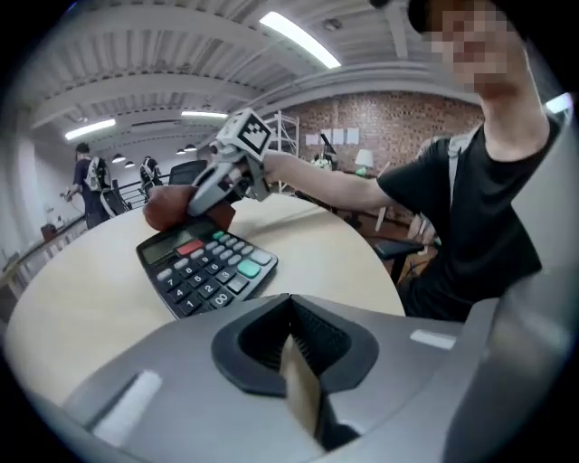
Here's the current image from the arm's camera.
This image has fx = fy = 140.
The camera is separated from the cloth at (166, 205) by 15 cm.
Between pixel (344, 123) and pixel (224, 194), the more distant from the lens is pixel (344, 123).
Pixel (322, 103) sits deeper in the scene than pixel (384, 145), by 35 cm.
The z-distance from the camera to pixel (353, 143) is 212 cm.
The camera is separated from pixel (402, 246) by 41 cm.
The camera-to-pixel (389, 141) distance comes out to 171 cm.
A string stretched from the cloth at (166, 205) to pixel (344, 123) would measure 299 cm.
